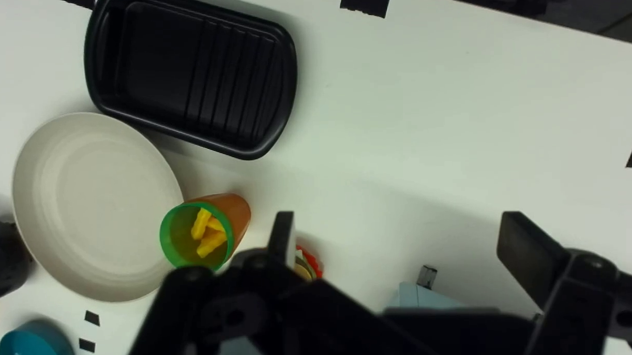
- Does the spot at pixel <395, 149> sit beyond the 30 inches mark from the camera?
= no
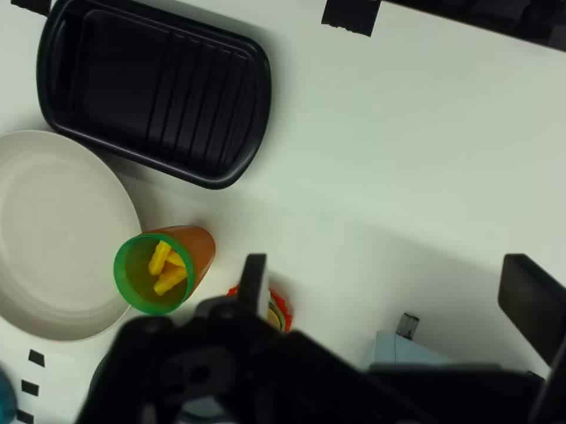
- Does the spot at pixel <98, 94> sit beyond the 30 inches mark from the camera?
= no
